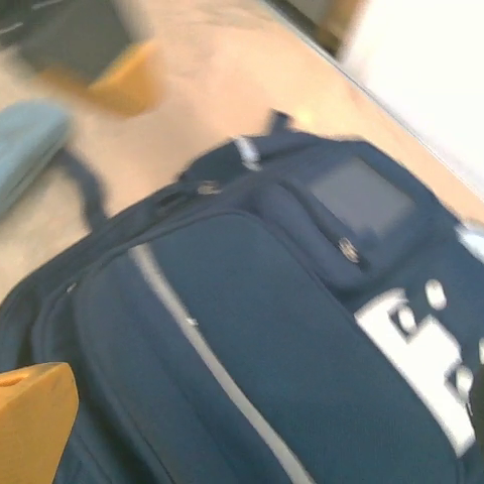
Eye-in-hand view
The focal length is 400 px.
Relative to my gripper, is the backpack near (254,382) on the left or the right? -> left
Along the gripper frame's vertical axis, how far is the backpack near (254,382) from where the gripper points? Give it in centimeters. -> down by 10.1 centimeters
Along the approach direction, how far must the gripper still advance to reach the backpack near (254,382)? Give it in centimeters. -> ~10.0 centimeters
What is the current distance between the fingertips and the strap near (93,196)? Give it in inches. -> ~13.6 inches
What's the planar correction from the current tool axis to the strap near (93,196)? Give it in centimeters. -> left by 17.8 centimeters, down by 5.5 centimeters
